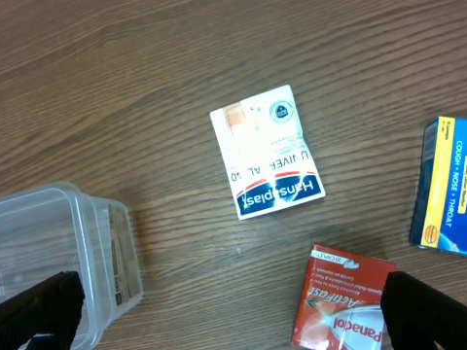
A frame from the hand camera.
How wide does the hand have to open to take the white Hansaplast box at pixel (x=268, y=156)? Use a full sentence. The true width of the white Hansaplast box at pixel (x=268, y=156) is 7.5 cm.
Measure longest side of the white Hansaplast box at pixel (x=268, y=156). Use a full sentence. A ruler laid along the white Hansaplast box at pixel (x=268, y=156) would read about 10.6 cm.
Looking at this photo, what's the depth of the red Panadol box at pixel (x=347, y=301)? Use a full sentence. From the viewpoint of this photo, the red Panadol box at pixel (x=347, y=301) is 26.1 cm away.
